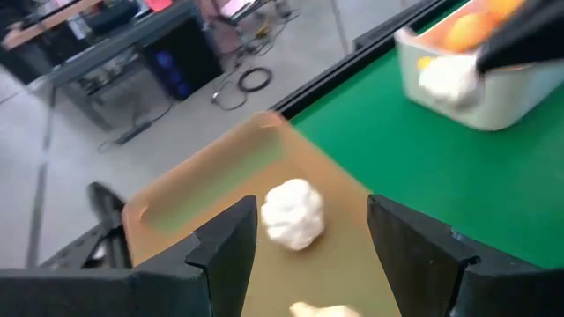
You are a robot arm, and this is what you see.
(1) Compute the depth of the tray located at (339, 233) in camera coordinates.
Solution: 0.27 m
(2) is the point at (127, 189) further away than 4 m from cam
Solution: nope
(3) Is it the case that the point at (257, 183) is closer to the camera than the point at (201, 53)?
Solution: yep
(4) How distant is the point at (257, 183) from the tray located at (339, 233)?
Solution: 0.12 m
(5) Verify: the point at (111, 131) has smaller depth from the camera than the point at (416, 90).
Solution: nope
(6) Checking: how far is the point at (48, 146) from my camera right now?
Solution: 2.58 m
